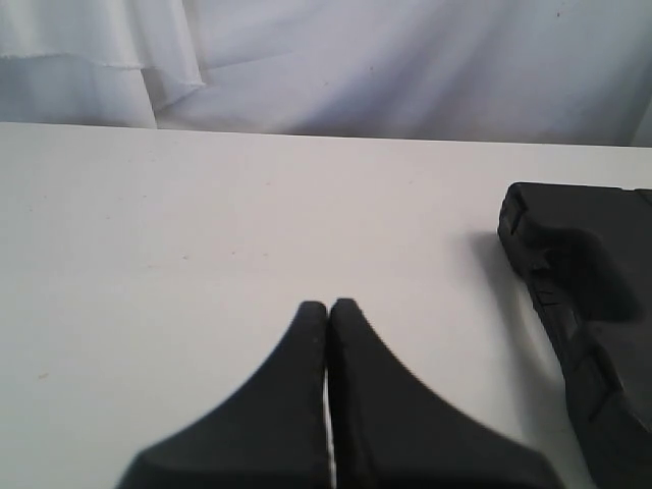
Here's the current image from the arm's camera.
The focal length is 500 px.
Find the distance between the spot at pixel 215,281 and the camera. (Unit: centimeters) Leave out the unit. 42.3
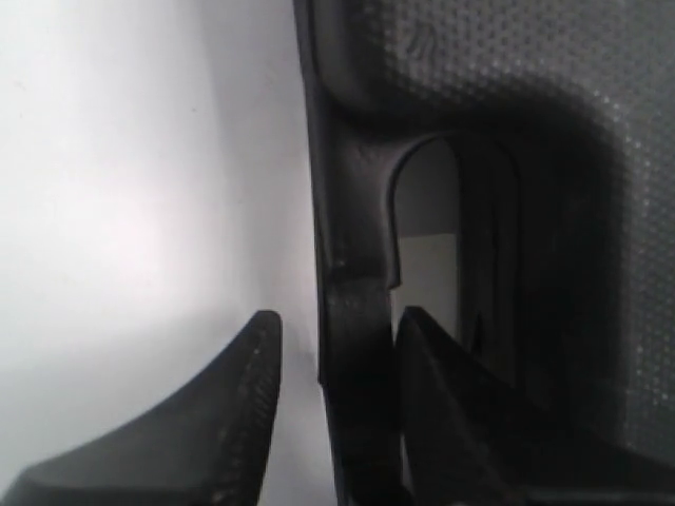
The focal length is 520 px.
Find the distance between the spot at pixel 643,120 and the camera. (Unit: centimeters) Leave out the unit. 8.4
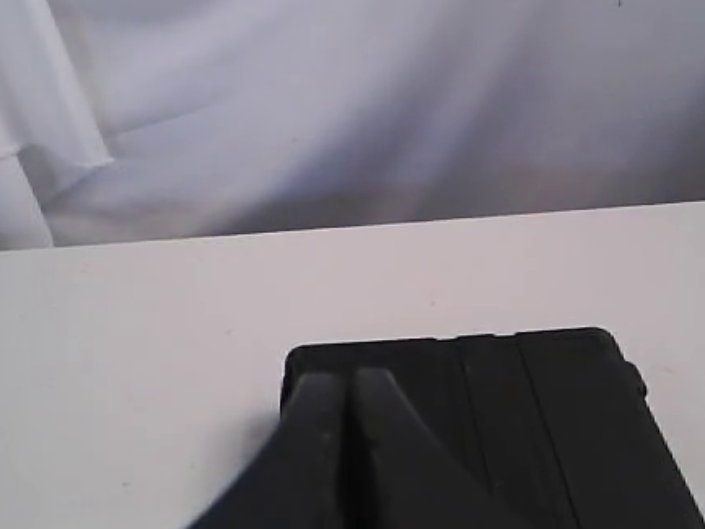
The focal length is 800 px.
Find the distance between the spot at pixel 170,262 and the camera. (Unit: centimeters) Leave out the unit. 72.2
